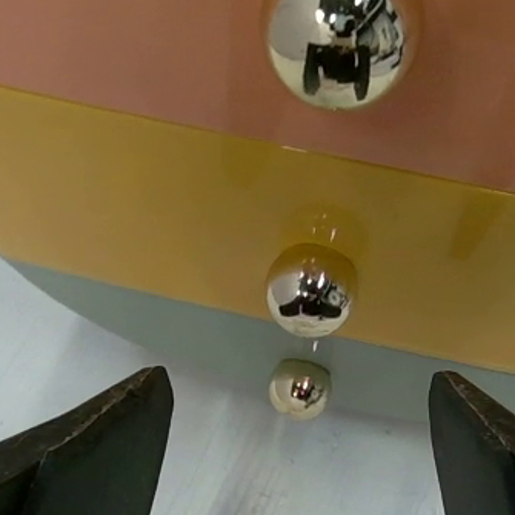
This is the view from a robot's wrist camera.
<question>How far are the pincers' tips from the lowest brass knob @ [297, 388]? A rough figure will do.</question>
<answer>6 cm.</answer>
